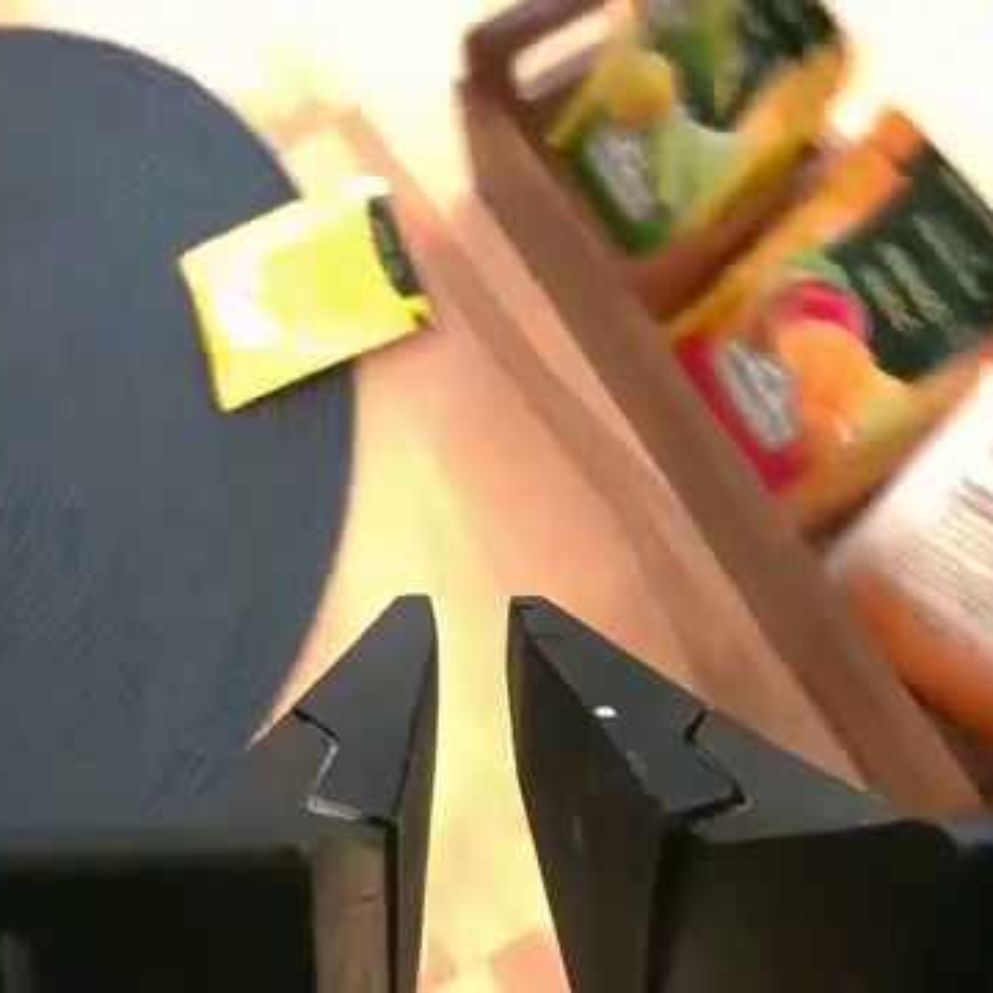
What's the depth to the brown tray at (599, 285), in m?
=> 0.250 m
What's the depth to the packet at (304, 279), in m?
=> 0.302 m
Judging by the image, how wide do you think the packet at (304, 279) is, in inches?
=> 3.0 in
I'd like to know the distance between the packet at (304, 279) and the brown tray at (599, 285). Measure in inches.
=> 4.1 in
